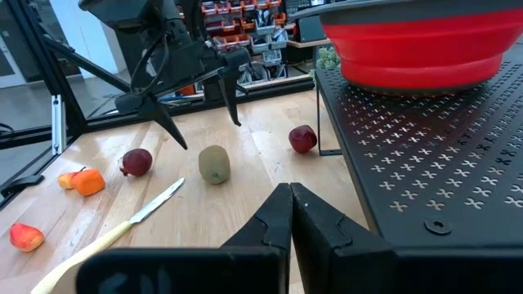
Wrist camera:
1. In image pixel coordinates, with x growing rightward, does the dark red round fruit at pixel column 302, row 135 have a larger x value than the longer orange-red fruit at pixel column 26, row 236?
yes
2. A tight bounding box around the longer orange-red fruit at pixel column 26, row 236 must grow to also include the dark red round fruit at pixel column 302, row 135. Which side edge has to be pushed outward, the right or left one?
right
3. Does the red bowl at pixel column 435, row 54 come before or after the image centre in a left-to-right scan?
after
